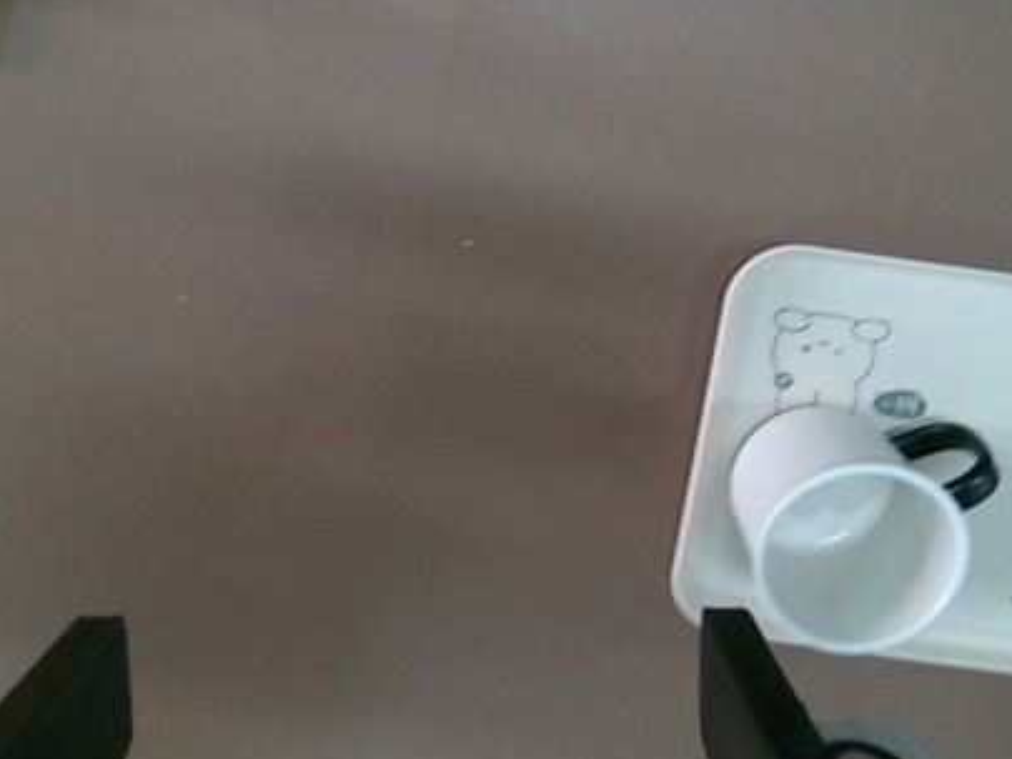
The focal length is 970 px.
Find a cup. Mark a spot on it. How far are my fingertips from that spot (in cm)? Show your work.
Where the fingertips would meet: pixel (420, 633), depth ≈ 16.4 cm
Cup: pixel (855, 537), depth ≈ 51.5 cm
Forward = object depth - fingertip depth = 51.5 - 16.4 = 35.1 cm
Right of the fingertips ≈ 21.0 cm
Down from the fingertips ≈ 8.2 cm
Distance = √(forward² + right² + down²) = √(35.1² + 21.0² + 8.2²) = 41.7 cm
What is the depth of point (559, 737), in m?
0.56
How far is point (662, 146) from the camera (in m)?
0.48
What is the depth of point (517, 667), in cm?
54.8
